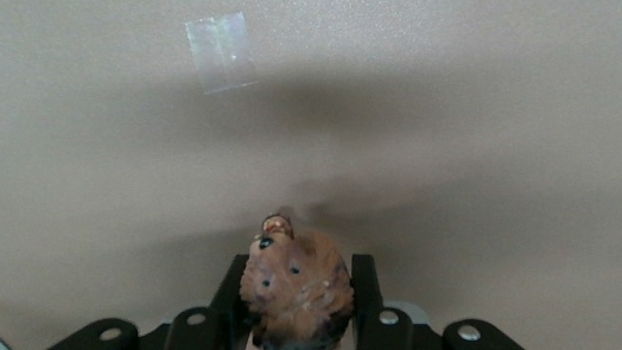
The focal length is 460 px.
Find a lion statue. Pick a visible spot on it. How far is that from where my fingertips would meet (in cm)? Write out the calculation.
Where the fingertips would meet: at (302, 282), depth: about 16.4 cm
Lion statue: at (293, 300), depth: about 12.7 cm
Ahead = object depth - fingertip depth = 12.7 - 16.4 = -3.7 cm
Right of the fingertips: about 0.0 cm
Down from the fingertips: about -0.9 cm
Total distance = sqrt(ahead^2 + right^2 + down^2) = sqrt((-3.7)^2 + 0.0^2 + (-0.9)^2) = 3.8 cm
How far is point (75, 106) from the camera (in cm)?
19.0
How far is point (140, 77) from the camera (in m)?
0.189
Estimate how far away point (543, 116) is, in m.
0.194
